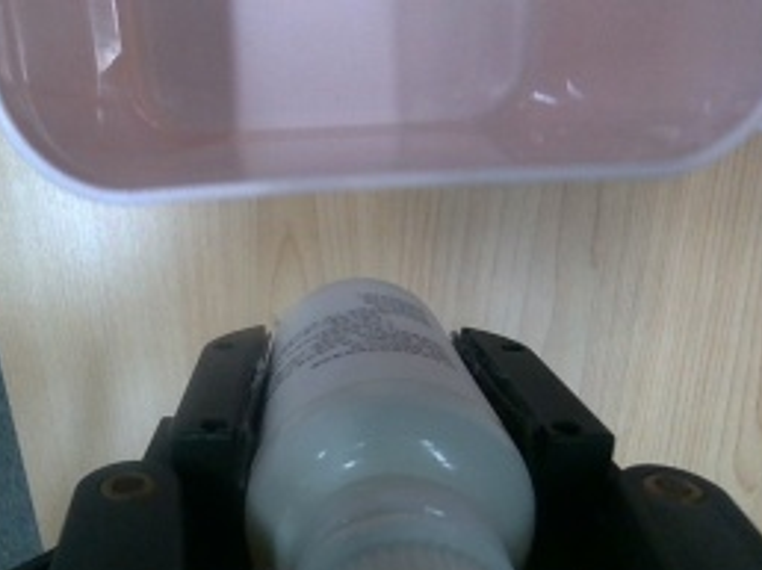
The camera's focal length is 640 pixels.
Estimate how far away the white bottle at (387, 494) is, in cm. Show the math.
Real size ≈ 3.1 cm
Endpoints: (249, 494), (530, 494)
Size in the image = 530 − 249 = 281 px
Depth = focal length × real size / size in the image = 640 × 3.1 / 281 = 7.1 cm
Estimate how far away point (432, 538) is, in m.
0.061
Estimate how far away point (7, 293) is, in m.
0.264
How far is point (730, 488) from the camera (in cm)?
32.0
